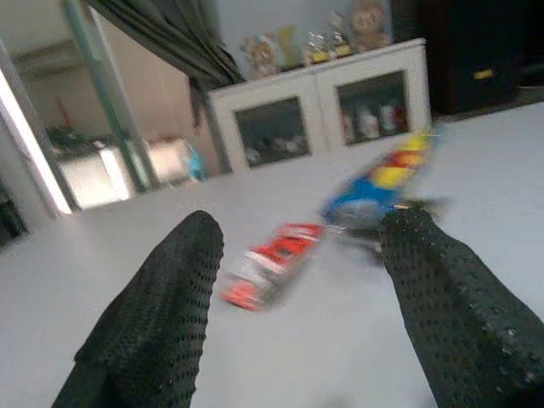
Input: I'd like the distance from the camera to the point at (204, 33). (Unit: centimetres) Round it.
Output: 122 centimetres
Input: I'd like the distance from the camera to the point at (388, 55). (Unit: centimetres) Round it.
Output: 103 centimetres
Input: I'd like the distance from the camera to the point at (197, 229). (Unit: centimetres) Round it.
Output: 9 centimetres
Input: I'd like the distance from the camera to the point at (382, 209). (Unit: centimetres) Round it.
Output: 31 centimetres
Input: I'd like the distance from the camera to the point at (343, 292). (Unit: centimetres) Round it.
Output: 29 centimetres
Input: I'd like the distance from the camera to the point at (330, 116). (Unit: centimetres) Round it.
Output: 110 centimetres
